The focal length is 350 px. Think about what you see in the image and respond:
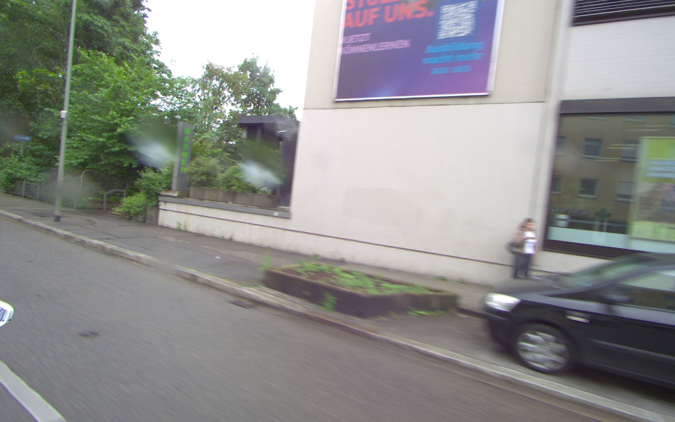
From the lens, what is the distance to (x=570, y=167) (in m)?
12.4

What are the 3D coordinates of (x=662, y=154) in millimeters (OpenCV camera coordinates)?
(6264, -1217, 6713)

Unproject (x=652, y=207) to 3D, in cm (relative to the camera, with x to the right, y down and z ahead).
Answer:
(609, -25, 674)

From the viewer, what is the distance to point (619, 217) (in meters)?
11.0

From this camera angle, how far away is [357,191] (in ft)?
30.8

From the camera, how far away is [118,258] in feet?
25.4

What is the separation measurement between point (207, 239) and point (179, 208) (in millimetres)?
2244

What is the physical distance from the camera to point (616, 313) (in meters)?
3.57

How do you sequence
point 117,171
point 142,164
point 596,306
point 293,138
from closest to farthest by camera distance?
point 596,306 → point 293,138 → point 117,171 → point 142,164

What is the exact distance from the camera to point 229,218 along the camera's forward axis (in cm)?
1148

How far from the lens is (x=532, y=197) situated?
24.6 ft

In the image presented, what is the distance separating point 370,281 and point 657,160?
237 inches

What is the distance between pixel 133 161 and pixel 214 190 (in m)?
6.98

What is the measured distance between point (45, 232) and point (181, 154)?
15.8 feet

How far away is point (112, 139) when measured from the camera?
53.0 feet

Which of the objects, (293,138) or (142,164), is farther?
(142,164)

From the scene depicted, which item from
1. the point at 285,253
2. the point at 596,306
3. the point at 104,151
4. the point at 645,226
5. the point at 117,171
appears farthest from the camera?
the point at 117,171

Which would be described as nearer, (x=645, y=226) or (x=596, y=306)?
(x=596, y=306)

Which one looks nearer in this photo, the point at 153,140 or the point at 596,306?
the point at 596,306

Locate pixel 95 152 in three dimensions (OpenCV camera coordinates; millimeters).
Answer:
(-11340, -3022, 16123)

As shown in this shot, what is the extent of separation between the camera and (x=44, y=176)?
2011cm

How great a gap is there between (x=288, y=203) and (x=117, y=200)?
10.9 metres

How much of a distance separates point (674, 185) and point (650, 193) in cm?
39
